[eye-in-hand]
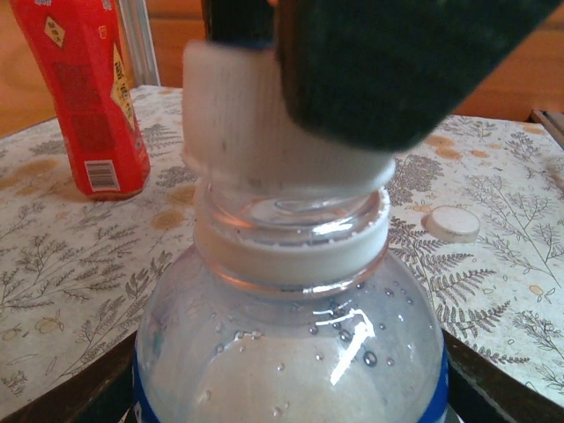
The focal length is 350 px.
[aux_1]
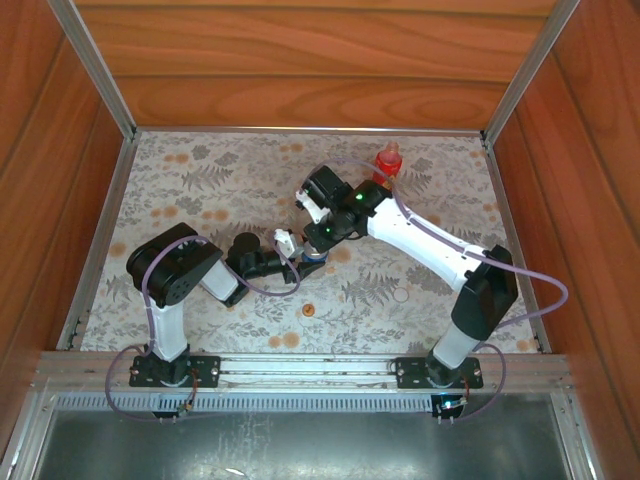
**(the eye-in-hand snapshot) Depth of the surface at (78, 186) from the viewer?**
31.7 cm.

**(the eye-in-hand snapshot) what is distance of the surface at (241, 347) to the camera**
6.8 cm.

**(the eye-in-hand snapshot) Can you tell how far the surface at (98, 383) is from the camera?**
6.7 cm.

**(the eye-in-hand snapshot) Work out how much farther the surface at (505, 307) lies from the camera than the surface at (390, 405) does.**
15.3 cm.

